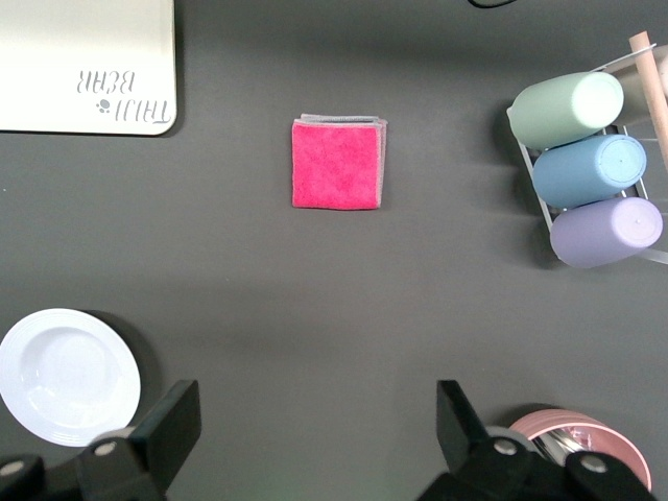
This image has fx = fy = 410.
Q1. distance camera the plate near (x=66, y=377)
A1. ~633 mm

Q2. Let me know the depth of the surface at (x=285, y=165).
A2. ~562 mm

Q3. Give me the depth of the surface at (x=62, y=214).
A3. ~594 mm

